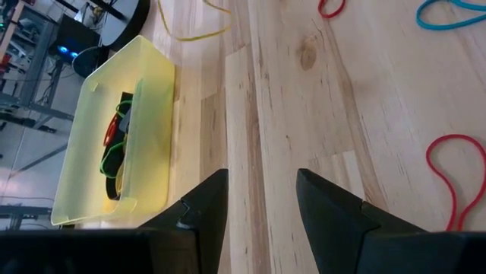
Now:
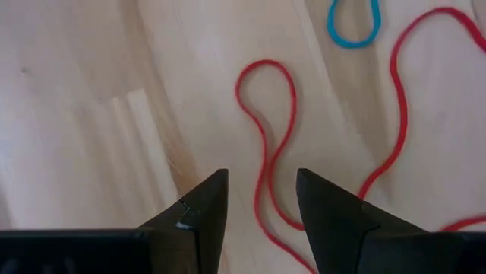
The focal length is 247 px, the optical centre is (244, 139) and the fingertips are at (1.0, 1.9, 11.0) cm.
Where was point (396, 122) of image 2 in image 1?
out of view
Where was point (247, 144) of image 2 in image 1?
[437, 200]
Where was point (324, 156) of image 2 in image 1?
out of view
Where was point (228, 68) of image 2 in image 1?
[420, 139]
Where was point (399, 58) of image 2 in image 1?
out of view
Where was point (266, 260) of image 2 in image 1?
out of view
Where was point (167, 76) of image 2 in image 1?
[371, 143]
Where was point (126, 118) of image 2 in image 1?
[341, 168]
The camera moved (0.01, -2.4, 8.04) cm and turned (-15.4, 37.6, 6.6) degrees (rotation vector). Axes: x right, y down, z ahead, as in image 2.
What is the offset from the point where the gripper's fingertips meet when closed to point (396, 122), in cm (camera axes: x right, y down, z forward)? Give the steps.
Same point in image 1: out of view, so can't triangulate
Depth ≈ 13.0 cm
Right of the camera = (x − centre x) × depth ÷ focal length = (396 − 244) × 13.0 ÷ 247 = 8.0 cm
Down from the camera = (y − centre y) × depth ÷ focal length = (122 − 139) × 13.0 ÷ 247 = -0.9 cm
Offset = (right, down, depth) − fingertips = (8.0, -0.9, 13.0) − (1.0, 1.9, 11.0) = (7.0, -2.8, 2.0) cm
Would the fingertips close on that exact spot? no
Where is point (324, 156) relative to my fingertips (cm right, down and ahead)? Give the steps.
Same point in image 1: out of view, so can't triangulate
Depth ≈ 13.0 cm
Right of the camera = (x − centre x) × depth ÷ focal length = (324 − 244) × 13.0 ÷ 247 = 4.2 cm
Down from the camera = (y − centre y) × depth ÷ focal length = (156 − 139) × 13.0 ÷ 247 = 0.9 cm
Offset = (right, down, depth) − fingertips = (4.2, 0.9, 13.0) − (1.0, 1.9, 11.0) = (3.2, -1.0, 2.0) cm
Would the fingertips close on that exact spot? no
